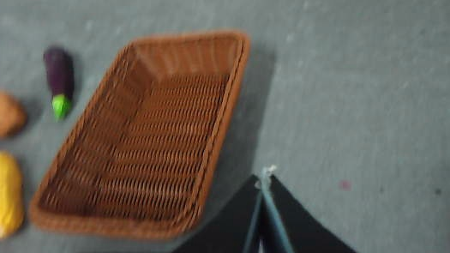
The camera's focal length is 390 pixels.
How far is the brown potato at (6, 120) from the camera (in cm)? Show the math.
Actual size ~ 6.3 cm
Endpoints: (6, 93), (6, 136)
Apparent size = 136 - 93 = 43 px
Depth = focal length * actual size / apparent size = 390 * 6.3 / 43 = 57.1 cm
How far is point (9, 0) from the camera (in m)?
0.870
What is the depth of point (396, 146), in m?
0.419
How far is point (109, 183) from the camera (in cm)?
46.8
